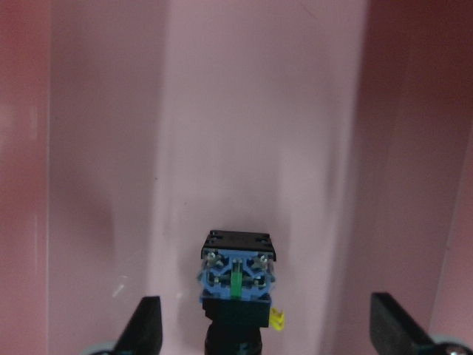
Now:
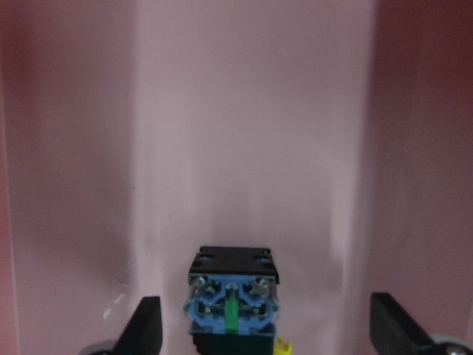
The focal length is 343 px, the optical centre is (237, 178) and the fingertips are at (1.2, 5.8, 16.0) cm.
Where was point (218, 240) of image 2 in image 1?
[225, 226]
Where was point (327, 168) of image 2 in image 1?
[320, 168]
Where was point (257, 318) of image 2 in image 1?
[257, 287]
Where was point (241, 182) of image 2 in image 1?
[248, 177]
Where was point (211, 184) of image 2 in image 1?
[222, 177]
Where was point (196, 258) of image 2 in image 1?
[208, 238]
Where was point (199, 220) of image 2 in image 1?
[211, 208]
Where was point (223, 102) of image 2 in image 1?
[236, 108]
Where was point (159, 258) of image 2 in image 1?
[174, 239]
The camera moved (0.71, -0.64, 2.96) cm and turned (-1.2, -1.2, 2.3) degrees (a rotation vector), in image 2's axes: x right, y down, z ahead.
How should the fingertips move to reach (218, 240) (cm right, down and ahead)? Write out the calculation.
Same point in image 1: (225, 226)
Lens distortion: small
With the camera's turn undone = (225, 226) rotated by (1.2, 1.2, -2.3) degrees = (234, 219)
Disparity in y = 219 − 240 = -21 px
Pixels from centre = 219 − 178 = 41 px
Depth = (focal length × move down − pixels from centre × move ahead) ÷ disparity = (343 × (-0.64) − 41 × 2.96) ÷ (-21) = (-219.52 − 121.36) ÷ (-21) = -340.88 ÷ (-21) = 16.2 cm
Right of the camera = (x − centre x) × depth ÷ focal length = (218 − 237) × 16.2 ÷ 343 = -0.9 cm
Down from the camera = (y − centre y) × depth ÷ focal length = (240 − 178) × 16.2 ÷ 343 = 2.9 cm
From the fingertips = (right, down, depth) − fingertips = (-0.9, 2.9, 16.2) − (1.2, 5.8, 16.0) = (-2.1, -2.9, 0.2) cm
Is that point where the fingertips would close? no
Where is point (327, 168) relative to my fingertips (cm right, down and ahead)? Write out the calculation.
Same point in image 1: (320, 168)
Lens distortion: small
With the camera's turn undone = (320, 168) rotated by (1.2, 1.2, -2.3) degrees = (327, 157)
Disparity in y = 157 − 168 = -11 px
Pixels from centre = 157 − 178 = -21 px
Depth = (focal length × move down − pixels from centre × move ahead) ÷ disparity = (343 × (-0.64) − (-21) × 2.96) ÷ (-11) = (-219.52 − (-62.16)) ÷ (-11) = -157.36 ÷ (-11) = 14.3 cm
Right of the camera = (x − centre x) × depth ÷ focal length = (327 − 237) × 14.3 ÷ 343 = 3.8 cm
Down from the camera = (y − centre y) × depth ÷ focal length = (168 − 178) × 14.3 ÷ 343 = -0.4 cm
From the fingertips = (right, down, depth) − fingertips = (3.8, -0.4, 14.3) − (1.2, 5.8, 16.0) = (2.6, -6.2, -1.7) cm
Is that point where the fingertips would close? no
